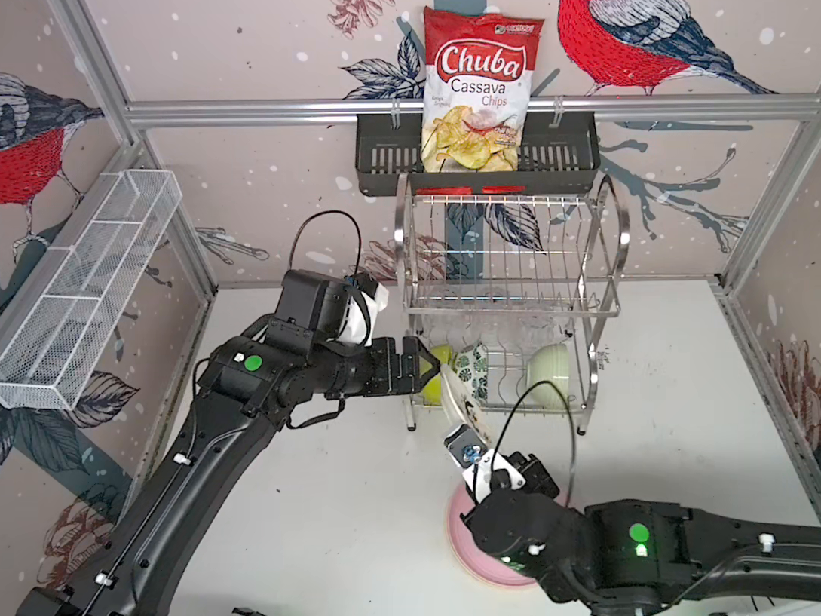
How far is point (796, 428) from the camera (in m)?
1.05
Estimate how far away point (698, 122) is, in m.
1.00
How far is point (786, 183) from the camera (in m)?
1.06
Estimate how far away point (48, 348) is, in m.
0.73
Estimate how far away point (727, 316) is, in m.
1.20
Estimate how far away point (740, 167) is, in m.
1.07
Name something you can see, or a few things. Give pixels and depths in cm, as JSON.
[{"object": "red Chuba chips bag", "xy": [481, 70], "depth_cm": 84.4}, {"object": "white wire mesh shelf", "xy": [59, 328], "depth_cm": 74.8}]
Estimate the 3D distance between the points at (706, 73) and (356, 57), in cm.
59.2
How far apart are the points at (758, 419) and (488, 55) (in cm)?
80.5
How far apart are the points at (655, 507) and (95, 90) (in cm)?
101.8
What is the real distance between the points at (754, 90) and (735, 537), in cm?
83.4
